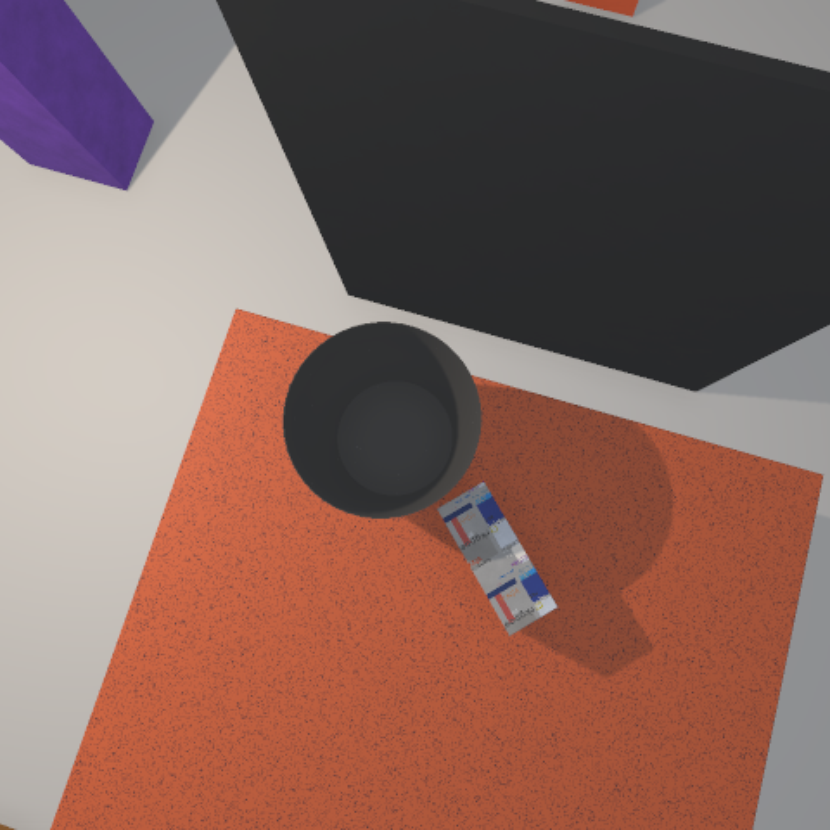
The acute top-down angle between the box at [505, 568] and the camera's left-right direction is 60°.
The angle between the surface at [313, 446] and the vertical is 11°.
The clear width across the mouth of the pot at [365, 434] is 0.23 m.
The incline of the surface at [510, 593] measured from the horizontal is 0°.
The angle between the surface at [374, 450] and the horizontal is 0°.
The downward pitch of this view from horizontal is 80°.
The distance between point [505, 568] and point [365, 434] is 0.29 m.
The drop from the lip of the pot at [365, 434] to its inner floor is 0.19 m.
